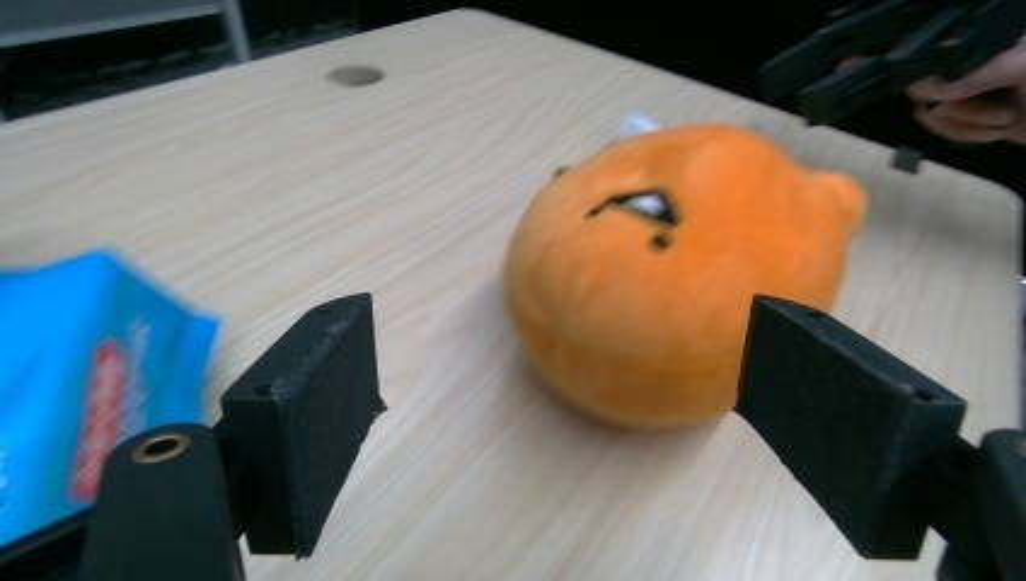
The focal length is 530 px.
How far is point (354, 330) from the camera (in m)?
0.09
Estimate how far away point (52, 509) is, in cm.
13.0
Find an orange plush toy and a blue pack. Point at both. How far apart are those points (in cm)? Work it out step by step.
Orange plush toy: at (688, 223), depth ~ 17.3 cm
Blue pack: at (105, 342), depth ~ 16.6 cm
Difference across the image ~ 19.2 cm
Depth difference = 17.3 - 16.6 = 0.7 cm
Distance = sqrt(difference across the image**2 + depth difference**2) = sqrt(19.2**2 + 0.7**2) = 19.2 cm
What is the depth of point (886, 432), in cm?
6.8
